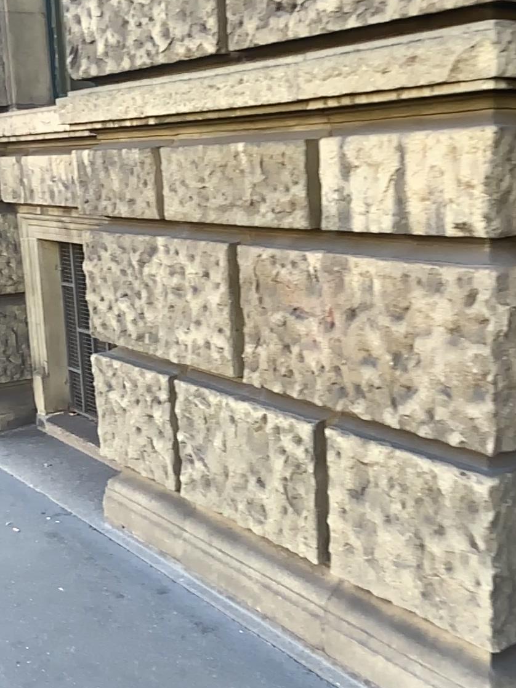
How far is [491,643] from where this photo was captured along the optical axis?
7.93ft

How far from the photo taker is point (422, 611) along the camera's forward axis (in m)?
2.55

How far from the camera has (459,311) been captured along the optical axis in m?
2.27

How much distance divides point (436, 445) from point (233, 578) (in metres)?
1.18

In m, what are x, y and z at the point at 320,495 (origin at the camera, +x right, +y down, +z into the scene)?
(0.18, 0.45, 2.86)

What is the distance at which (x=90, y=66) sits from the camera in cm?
364

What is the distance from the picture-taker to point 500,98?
226 centimetres

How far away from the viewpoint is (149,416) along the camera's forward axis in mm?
3752

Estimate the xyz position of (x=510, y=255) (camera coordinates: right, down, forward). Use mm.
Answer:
(613, -215, 2347)

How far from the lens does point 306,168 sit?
270 cm

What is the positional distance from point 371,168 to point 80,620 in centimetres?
186

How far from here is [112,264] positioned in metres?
3.75

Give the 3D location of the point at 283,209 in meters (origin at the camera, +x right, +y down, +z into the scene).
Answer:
(0.08, -0.39, 2.82)

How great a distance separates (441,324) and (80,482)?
297 centimetres

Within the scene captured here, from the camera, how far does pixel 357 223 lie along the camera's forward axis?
254cm
